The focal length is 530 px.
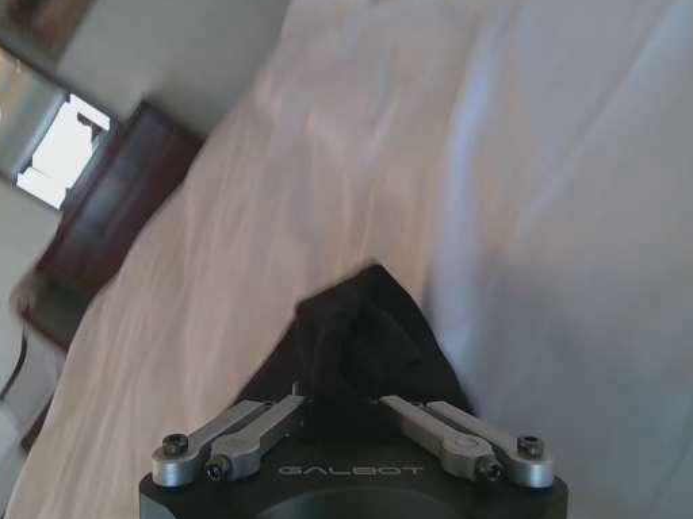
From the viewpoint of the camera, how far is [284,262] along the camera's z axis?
51.7cm

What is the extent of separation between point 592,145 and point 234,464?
0.23 metres

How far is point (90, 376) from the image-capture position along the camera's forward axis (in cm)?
109.7

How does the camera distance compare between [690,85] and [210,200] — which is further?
[210,200]

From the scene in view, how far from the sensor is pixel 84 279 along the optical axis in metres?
2.95

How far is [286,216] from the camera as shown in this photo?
57.6cm

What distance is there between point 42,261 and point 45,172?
2.057 feet

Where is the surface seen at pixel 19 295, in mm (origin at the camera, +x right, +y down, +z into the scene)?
(-1709, 188, 2643)

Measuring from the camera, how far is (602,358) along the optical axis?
20.5cm

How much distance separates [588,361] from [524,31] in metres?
0.23

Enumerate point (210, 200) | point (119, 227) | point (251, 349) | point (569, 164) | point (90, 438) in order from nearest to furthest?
1. point (569, 164)
2. point (251, 349)
3. point (90, 438)
4. point (210, 200)
5. point (119, 227)

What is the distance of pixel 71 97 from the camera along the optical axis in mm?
3049

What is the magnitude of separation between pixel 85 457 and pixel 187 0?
3.08m

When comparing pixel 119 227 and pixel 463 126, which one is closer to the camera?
pixel 463 126

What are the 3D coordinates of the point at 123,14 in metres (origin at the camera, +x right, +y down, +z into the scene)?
(-1.300, -1.437, 3.022)

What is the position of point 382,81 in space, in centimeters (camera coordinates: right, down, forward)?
(3.6, -18.3, 55.2)

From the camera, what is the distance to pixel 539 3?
0.35m

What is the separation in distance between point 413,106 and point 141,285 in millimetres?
722

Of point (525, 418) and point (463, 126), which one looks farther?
point (463, 126)

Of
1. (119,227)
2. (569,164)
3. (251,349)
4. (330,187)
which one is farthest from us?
(119,227)

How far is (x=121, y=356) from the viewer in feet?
2.74

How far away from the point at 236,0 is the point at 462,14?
3.09 metres

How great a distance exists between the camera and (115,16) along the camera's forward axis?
3.01 metres
